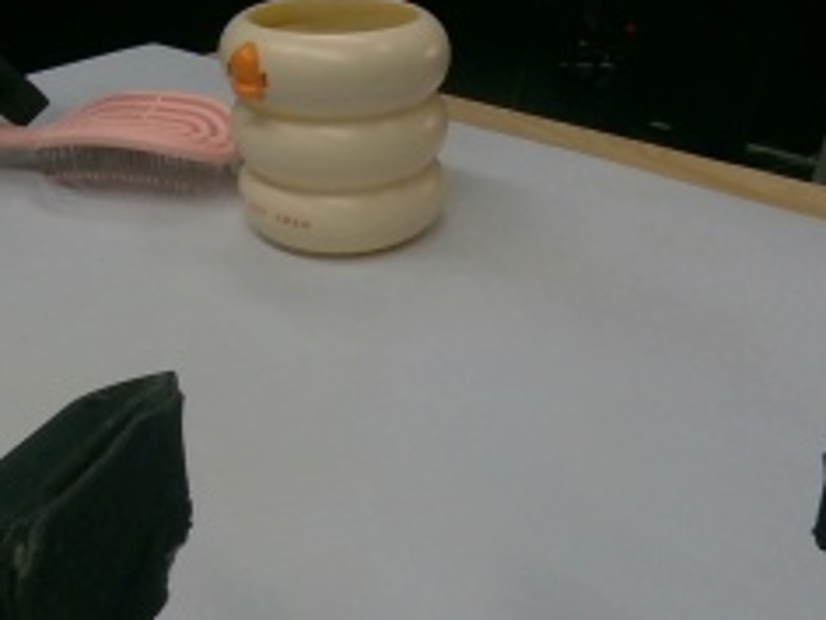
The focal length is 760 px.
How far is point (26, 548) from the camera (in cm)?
5.9
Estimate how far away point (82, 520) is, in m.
0.066
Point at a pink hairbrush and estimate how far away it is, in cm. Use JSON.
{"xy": [145, 138], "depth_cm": 39.4}
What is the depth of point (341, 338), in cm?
30.8
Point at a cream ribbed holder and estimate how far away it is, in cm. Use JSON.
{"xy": [337, 61], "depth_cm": 30.3}
